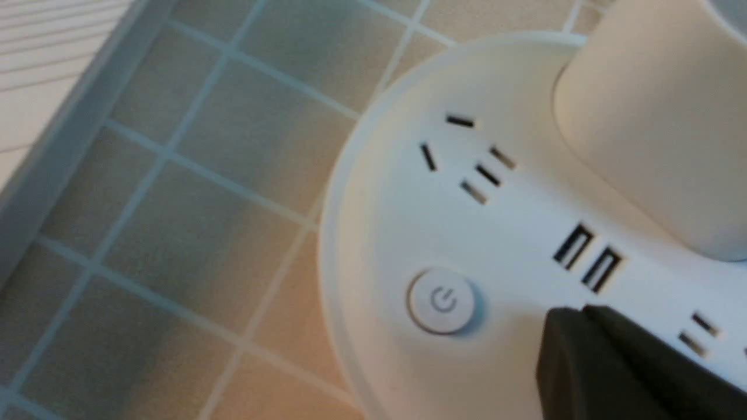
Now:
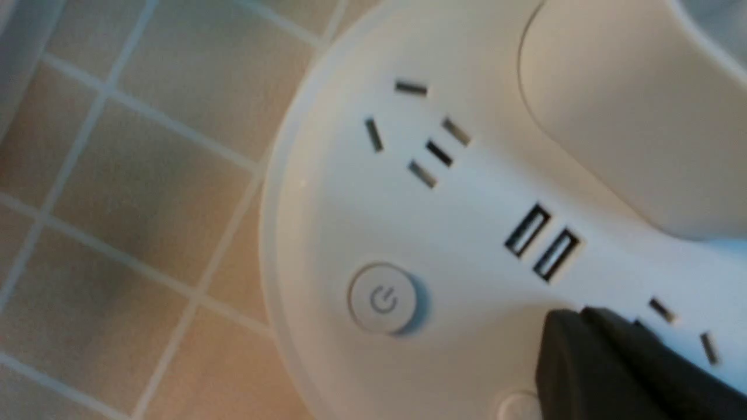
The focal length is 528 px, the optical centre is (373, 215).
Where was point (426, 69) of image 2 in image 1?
[473, 106]
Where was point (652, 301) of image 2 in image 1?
[694, 315]
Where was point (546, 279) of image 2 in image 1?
[594, 290]
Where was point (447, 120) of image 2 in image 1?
[493, 148]
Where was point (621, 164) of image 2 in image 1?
[654, 177]
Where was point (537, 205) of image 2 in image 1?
[579, 226]
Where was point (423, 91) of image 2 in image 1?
[471, 124]
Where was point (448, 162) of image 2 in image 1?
[497, 183]
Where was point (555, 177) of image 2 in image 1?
[592, 199]
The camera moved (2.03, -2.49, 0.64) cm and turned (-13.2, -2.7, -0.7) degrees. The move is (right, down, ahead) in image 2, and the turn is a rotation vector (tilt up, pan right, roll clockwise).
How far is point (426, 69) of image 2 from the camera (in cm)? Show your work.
Same point in image 1: (473, 106)
Lens distortion: small
Without the rotation = (473, 106) rotated by (13.2, 2.7, 0.7) degrees = (510, -30)
Parallax in y = -30 - 69 = -99 px
Pixels from centre = -30 - 215 = -245 px
Depth = (focal length × move down - pixels from centre × move ahead) / parallax = (528 × (-2.49) - (-245) × 0.64) / (-99) = (-1314.72 - (-156.8)) / (-99) = -1157.92 / (-99) = 11.7 cm
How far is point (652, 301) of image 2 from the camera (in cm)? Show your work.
Same point in image 1: (694, 315)
Lens distortion: small
Without the rotation = (694, 315) rotated by (13.2, 2.7, 0.7) degrees = (722, 197)
Parallax in y = 197 - 301 = -104 px
Pixels from centre = 197 - 215 = -18 px
Depth = (focal length × move down - pixels from centre × move ahead) / parallax = (528 × (-2.49) - (-18) × 0.64) / (-104) = (-1314.72 - (-11.52)) / (-104) = -1303.2 / (-104) = 12.5 cm
